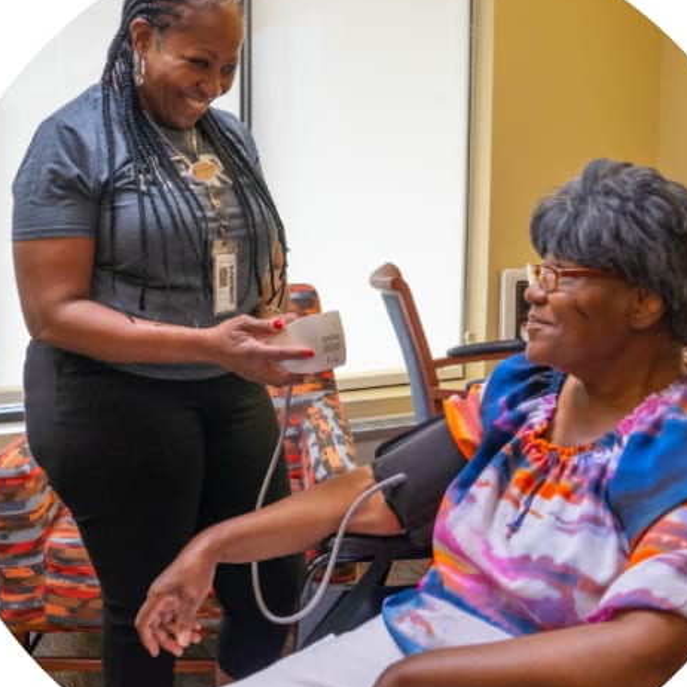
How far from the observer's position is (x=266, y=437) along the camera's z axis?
114 cm

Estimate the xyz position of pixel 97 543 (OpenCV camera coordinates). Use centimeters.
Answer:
(-25, 20, 115)

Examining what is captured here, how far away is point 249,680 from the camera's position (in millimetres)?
1120

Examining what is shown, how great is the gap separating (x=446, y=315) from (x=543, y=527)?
0.25 meters

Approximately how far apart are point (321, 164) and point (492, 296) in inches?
8.7

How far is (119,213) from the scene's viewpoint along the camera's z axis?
1061 mm

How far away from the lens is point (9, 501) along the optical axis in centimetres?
117

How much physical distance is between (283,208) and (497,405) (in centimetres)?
29

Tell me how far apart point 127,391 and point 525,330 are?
1.29 ft

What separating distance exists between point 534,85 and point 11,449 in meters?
0.65

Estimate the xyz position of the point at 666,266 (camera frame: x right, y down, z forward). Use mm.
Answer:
(290, -69, 1007)

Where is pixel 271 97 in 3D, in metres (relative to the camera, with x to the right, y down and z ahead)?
(-0.07, -0.25, 1.13)

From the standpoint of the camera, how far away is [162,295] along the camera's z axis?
1.08 metres

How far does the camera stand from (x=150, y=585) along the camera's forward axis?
44.9 inches

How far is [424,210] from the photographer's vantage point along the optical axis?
116 cm

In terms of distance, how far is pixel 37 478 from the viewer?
115cm

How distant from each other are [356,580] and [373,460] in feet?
0.41

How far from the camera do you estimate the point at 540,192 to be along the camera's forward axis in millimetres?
1075
